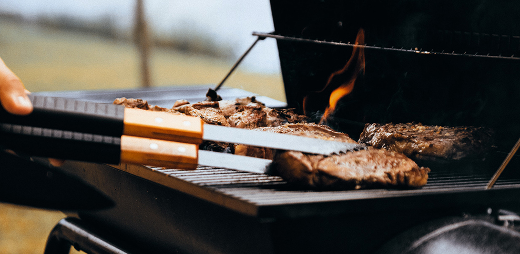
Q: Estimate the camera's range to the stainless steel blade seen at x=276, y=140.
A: 595 mm
